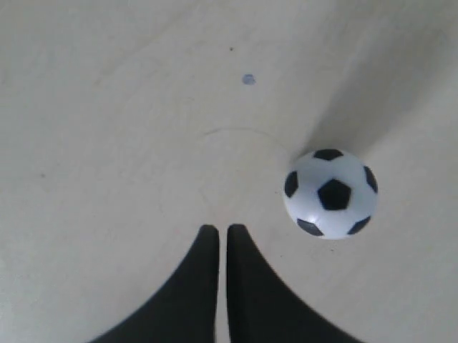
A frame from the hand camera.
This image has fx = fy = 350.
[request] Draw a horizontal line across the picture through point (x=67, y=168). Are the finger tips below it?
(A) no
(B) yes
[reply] B
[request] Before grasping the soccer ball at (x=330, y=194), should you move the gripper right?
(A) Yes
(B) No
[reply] A
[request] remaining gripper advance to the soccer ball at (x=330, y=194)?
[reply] 0.009 m
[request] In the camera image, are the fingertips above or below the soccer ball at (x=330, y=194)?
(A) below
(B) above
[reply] A
